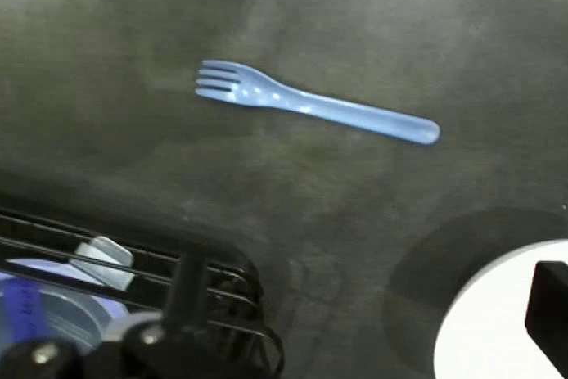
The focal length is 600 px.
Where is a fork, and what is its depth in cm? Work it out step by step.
Pixel: (232, 82)
Edge pixels: (198, 75), (440, 130)
Span in the image = √((440 - 198)² + (130 - 75)²) = 248 px
Actual span ≈ 17.4 cm
Depth = focal length · actual span / span in the image = 600 · 17.4 / 248 = 42.1 cm
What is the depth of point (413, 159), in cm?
43.7
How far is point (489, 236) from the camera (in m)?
0.467
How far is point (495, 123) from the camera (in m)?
0.425
